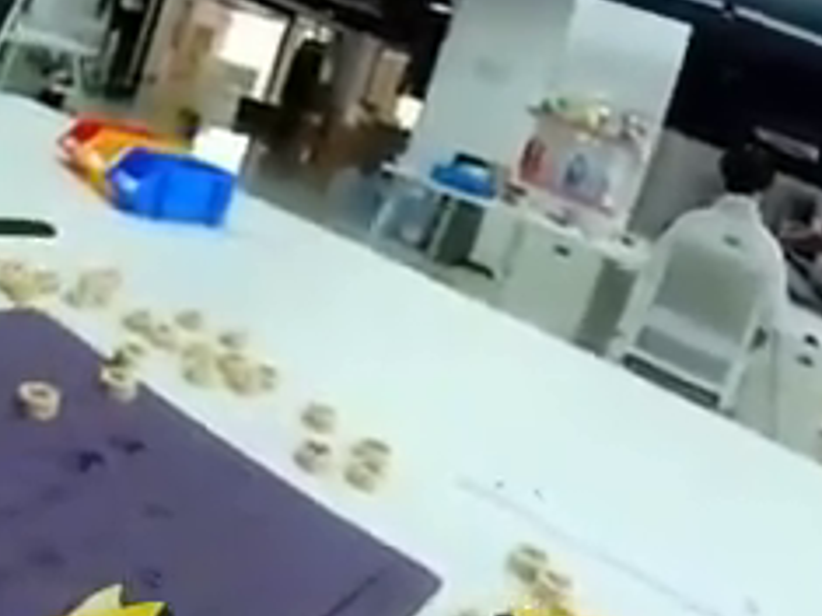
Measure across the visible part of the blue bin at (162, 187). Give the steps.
Actual size ≈ 17.9 cm
Edge pixels: (109, 172), (228, 202)
Apparent size = √((228 - 109)² + (202 - 172)²) = 123 px
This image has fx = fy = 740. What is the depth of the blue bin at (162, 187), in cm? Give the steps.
Depth = focal length · actual size / apparent size = 740 · 17.9 / 123 = 107.7 cm
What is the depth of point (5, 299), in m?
0.583
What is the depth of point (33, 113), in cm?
154.0
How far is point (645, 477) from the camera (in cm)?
65.9
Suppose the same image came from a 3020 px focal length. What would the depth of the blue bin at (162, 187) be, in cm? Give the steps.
Depth = focal length · actual size / apparent size = 3020 · 17.9 / 123 = 439.5 cm
